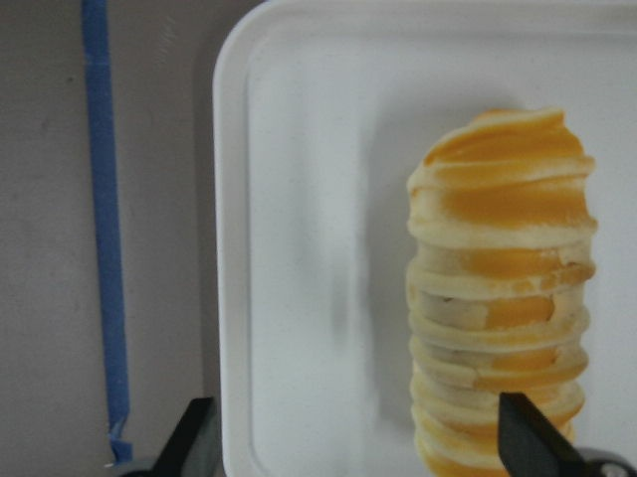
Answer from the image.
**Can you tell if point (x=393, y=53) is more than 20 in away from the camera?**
no

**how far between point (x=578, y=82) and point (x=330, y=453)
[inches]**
7.5 in or so.

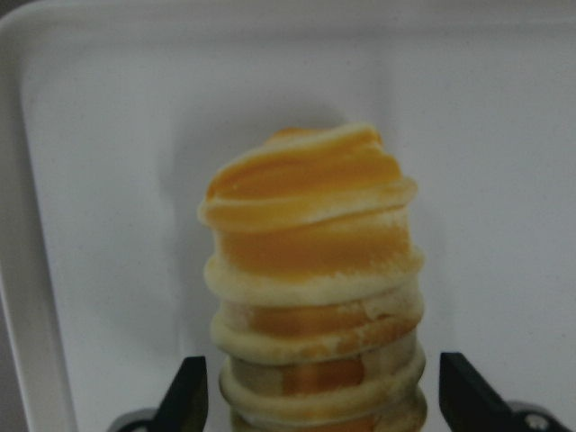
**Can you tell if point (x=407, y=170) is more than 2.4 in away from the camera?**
yes

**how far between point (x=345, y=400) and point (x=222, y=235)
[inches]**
2.2 in or so.

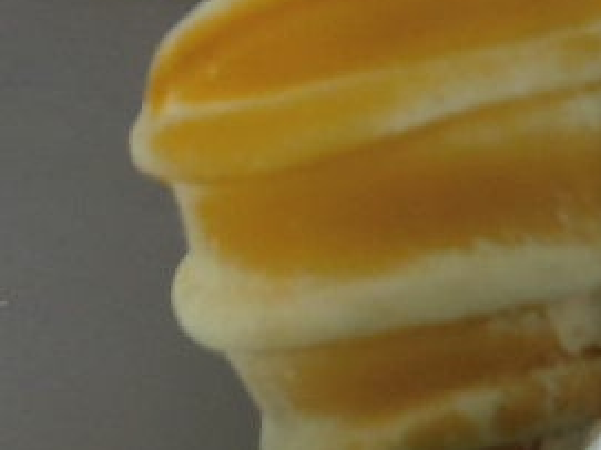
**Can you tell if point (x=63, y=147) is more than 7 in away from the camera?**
yes

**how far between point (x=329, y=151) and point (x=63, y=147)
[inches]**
12.4 in or so.

